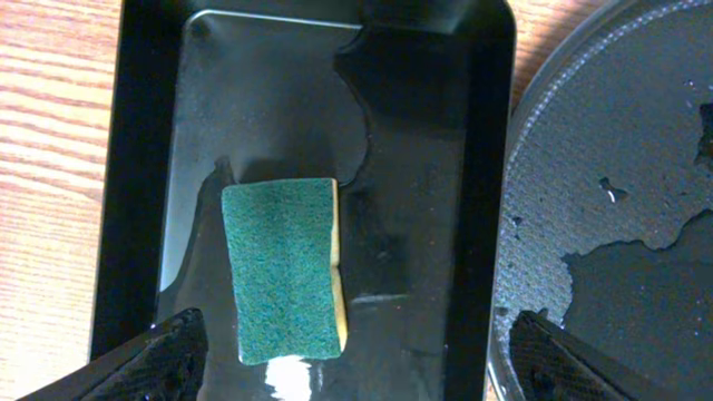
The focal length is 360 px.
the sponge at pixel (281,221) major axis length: 8.5 cm
